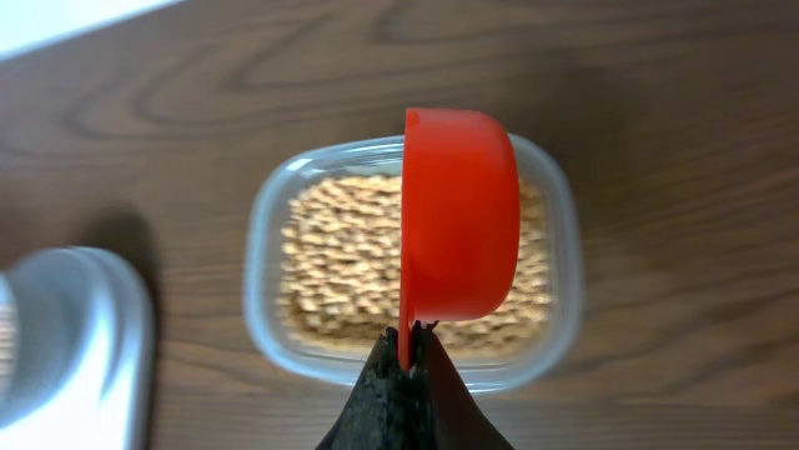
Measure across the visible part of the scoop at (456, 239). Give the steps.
Physical span ≈ 2.7 cm
Edges: (402, 238), (517, 241)
Span in pixels = √((517 − 402)² + (241 − 238)²) = 115 px
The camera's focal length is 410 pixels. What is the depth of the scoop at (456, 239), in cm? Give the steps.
Distance = focal length × physical span / span in pixels = 410 × 2.7 / 115 = 9.6 cm
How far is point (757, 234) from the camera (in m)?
0.209
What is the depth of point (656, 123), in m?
0.234
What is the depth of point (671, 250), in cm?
21.9
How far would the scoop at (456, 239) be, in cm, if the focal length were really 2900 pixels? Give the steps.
Distance = focal length × physical span / span in pixels = 2900 × 2.7 / 115 = 68.1 cm
